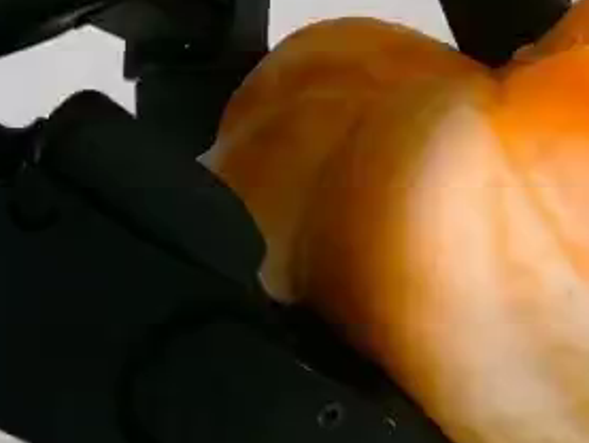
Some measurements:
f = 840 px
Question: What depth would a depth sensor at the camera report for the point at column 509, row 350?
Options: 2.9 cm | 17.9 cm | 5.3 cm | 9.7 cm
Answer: 9.7 cm

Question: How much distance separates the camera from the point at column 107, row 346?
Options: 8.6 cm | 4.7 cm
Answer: 8.6 cm

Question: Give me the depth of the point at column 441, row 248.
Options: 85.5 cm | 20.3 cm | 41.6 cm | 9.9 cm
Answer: 9.9 cm

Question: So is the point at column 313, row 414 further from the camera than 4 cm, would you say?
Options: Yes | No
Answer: Yes

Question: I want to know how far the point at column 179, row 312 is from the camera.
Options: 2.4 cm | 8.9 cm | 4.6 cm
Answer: 8.9 cm

